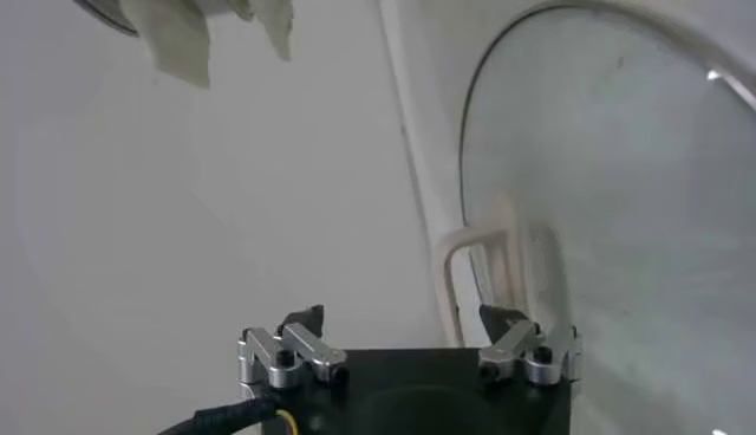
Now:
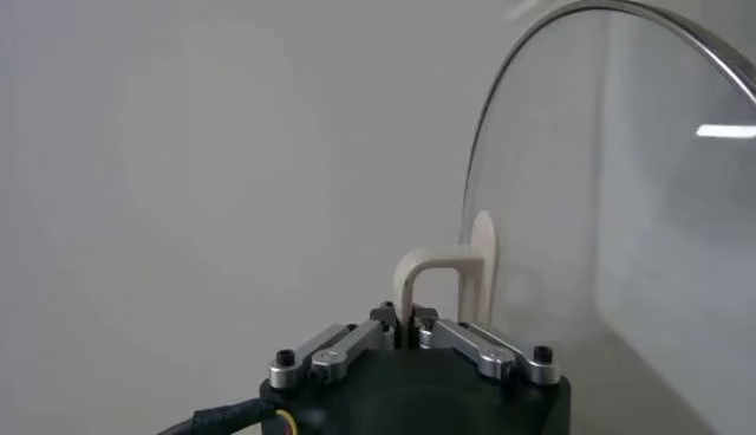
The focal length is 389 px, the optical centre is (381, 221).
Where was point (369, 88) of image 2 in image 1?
[176, 160]
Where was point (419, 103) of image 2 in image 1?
[235, 167]
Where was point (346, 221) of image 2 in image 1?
[180, 306]
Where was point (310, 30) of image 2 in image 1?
[97, 108]
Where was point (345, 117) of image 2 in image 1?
[156, 194]
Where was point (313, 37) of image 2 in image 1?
[102, 115]
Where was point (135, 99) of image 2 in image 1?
out of view
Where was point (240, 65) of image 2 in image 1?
[18, 156]
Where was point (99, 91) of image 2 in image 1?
out of view
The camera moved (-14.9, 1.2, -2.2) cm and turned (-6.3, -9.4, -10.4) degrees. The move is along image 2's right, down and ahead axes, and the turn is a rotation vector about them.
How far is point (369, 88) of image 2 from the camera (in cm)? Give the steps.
Match in image 1: (176, 160)
Lens distortion: small
With the camera's turn undone = (176, 160) rotated by (6.3, 9.4, 10.4) degrees = (264, 92)
Parallax in x = 264 − 369 = -105 px
Pixels from centre = 264 − 381 = -117 px
Depth = (focal length × move right − pixels from centre × move ahead) / parallax = (389 × (-14.9) − (-117) × (-2.2)) / (-105) = (-5796.1 − 257.4) / (-105) = -6053.5 / (-105) = 57.7 cm
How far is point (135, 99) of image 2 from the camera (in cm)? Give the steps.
Match in image 1: out of view, so can't triangulate
Depth by eye ≈ 58.9 cm
